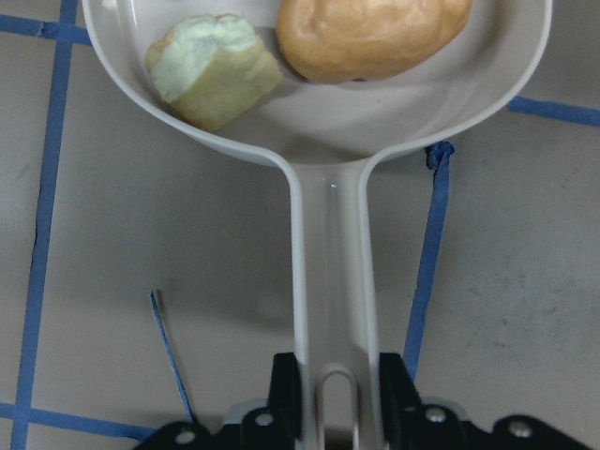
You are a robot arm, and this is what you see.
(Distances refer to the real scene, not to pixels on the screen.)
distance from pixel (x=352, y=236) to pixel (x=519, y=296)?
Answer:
~17 cm.
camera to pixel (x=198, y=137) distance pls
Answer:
~17 cm.
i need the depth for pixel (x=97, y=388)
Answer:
~27 cm.
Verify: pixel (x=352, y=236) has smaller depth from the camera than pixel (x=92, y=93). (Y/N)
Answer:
Y.
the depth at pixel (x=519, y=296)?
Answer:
~27 cm.
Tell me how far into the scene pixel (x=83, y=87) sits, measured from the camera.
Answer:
~26 cm.
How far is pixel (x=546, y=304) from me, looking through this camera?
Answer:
~27 cm.
